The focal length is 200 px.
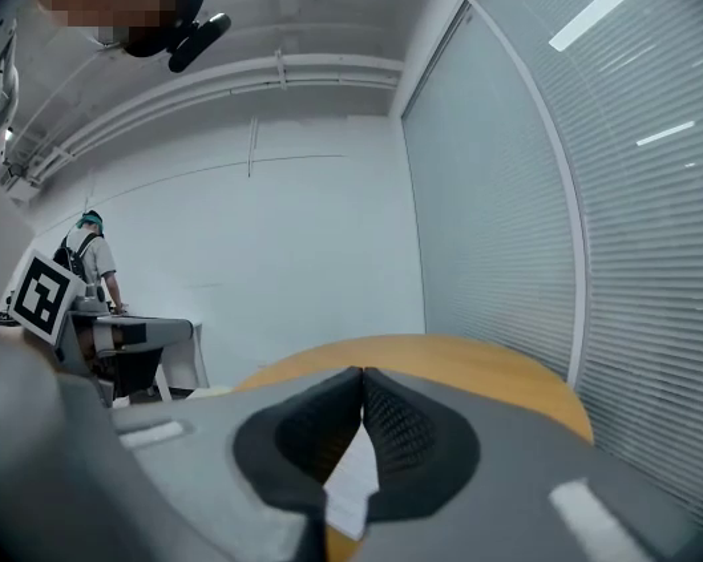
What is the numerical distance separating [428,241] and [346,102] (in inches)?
70.09

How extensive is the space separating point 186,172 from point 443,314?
262.8cm

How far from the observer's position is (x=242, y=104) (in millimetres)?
1582

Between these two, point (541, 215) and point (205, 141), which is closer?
point (541, 215)

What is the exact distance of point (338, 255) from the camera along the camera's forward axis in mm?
1683

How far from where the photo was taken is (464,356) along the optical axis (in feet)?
2.177

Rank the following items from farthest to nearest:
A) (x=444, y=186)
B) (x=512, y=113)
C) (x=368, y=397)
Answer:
(x=444, y=186)
(x=512, y=113)
(x=368, y=397)

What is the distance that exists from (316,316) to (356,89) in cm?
247.7

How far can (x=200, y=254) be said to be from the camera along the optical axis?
5.202ft

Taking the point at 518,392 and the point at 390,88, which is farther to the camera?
the point at 390,88

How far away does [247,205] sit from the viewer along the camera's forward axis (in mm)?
1619

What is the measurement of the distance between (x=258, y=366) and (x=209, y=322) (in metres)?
0.593

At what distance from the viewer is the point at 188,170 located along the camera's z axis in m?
1.547

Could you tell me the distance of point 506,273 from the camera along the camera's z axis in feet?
2.246

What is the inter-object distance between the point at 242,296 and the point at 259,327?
30.2 cm

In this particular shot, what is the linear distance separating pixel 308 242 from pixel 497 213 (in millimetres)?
1380

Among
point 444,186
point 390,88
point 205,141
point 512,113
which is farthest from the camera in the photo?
point 205,141

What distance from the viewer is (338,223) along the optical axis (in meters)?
1.685

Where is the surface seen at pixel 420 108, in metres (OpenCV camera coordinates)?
(0.491, -1.257, 1.118)

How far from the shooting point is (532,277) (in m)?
0.564

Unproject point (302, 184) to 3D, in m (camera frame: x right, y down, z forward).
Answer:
(-0.449, -0.866, 1.663)

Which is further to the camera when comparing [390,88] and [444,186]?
[390,88]

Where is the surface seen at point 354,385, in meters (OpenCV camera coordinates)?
(0.001, 0.057, 0.103)
